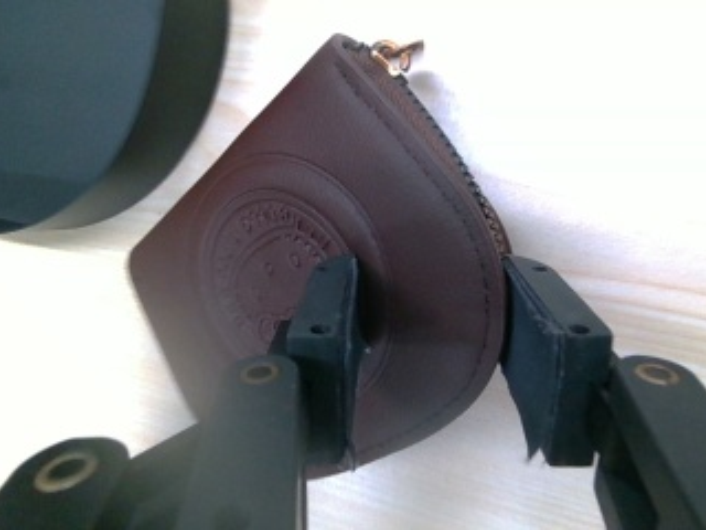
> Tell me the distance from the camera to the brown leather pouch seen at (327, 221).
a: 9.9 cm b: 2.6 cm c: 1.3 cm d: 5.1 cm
a
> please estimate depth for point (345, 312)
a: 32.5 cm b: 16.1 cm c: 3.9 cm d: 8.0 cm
d
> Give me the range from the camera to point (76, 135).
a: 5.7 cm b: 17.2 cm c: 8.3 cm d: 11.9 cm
b
